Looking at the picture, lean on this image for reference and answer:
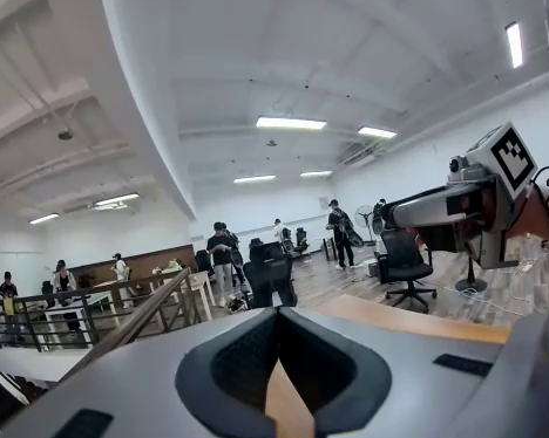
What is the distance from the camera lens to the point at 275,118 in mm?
2220

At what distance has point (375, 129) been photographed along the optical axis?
300.3cm

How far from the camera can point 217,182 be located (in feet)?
17.218

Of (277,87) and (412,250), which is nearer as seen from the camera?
(412,250)

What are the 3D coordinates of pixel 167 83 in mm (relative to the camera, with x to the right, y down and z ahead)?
(-1325, -1664, 1677)

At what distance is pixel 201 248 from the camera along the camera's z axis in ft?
16.670

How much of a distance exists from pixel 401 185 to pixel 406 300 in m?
3.810

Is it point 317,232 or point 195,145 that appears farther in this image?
point 317,232

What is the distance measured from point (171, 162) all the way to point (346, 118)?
12.206 feet

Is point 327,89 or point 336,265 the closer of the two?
point 327,89

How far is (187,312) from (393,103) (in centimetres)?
555.0

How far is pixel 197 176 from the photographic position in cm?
458.8

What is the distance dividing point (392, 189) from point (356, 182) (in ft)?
4.176

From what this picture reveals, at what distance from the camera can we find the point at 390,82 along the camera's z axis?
8.412 feet

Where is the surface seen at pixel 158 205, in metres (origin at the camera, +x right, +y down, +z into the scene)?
(-3.398, -0.405, 4.700)

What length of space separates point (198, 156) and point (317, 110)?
273.8 cm

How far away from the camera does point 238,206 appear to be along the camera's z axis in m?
5.444

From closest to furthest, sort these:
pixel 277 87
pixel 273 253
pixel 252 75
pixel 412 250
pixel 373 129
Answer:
pixel 273 253 → pixel 412 250 → pixel 252 75 → pixel 277 87 → pixel 373 129

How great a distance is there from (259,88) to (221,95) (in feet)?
2.008

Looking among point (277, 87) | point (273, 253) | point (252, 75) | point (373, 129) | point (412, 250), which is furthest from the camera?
point (373, 129)

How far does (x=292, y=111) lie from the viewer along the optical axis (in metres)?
3.123

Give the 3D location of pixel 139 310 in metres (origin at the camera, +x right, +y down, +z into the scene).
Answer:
(-0.633, 0.425, 0.653)

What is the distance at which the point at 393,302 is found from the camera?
1766 millimetres
